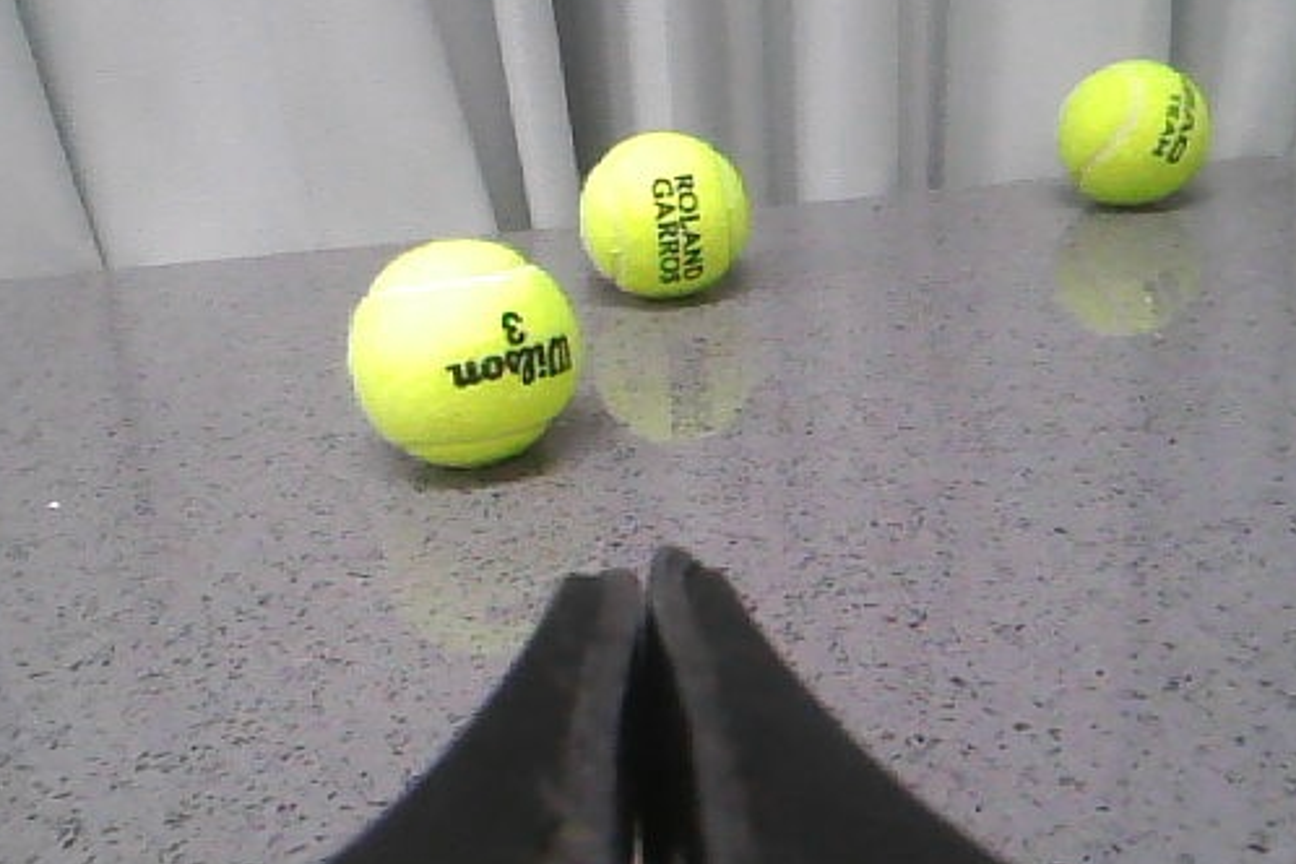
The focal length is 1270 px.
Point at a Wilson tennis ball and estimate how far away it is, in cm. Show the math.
Location: (461, 331)
Edge pixels: (350, 353), (579, 353)
Size in the image = 579 - 350 = 229 px
Actual size ≈ 6.6 cm
Depth = focal length × actual size / size in the image = 1270 × 6.6 / 229 = 36.6 cm
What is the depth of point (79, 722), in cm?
28.2
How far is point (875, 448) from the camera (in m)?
0.38
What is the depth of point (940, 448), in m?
0.37
